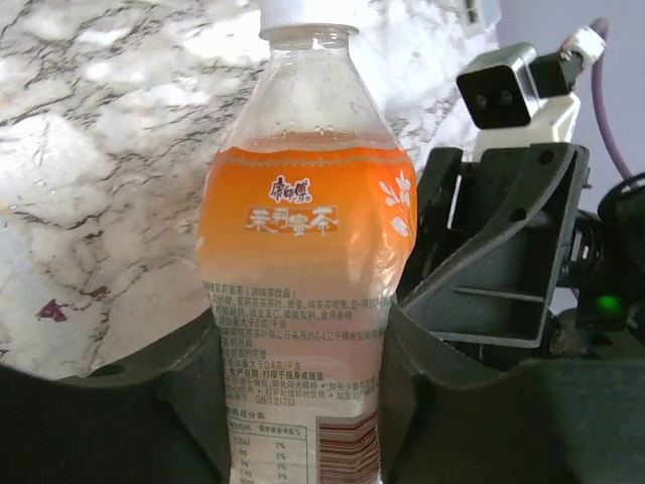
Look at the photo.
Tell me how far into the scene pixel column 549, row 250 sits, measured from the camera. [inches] Looks like 7.5 in.
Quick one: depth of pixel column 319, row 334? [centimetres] I'd estimate 10.2 cm.
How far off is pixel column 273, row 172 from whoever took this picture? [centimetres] I'd say 10.2 cm.
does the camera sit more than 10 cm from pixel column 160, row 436 Nope
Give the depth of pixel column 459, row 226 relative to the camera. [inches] Around 9.5 in.
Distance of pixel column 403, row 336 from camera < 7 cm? Nope
